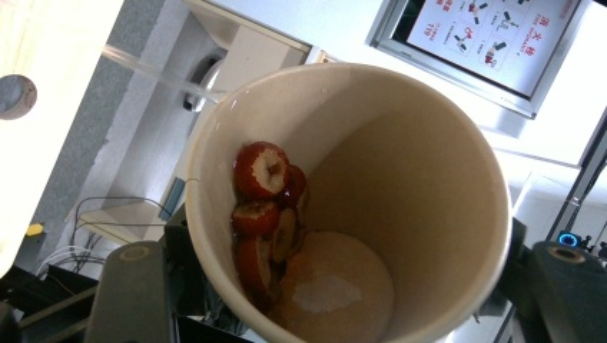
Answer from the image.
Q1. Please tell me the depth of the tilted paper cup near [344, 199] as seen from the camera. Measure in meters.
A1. About 0.14 m.

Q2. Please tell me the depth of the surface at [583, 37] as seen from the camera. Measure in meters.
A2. About 1.35 m.

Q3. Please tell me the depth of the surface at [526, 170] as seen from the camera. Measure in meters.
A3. About 1.61 m.

